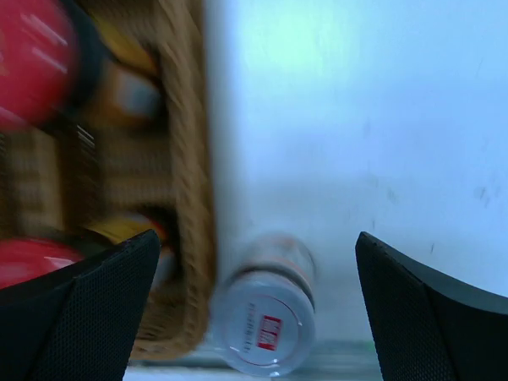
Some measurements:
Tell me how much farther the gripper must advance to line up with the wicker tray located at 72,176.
8.7 centimetres
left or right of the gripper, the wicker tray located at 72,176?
Left
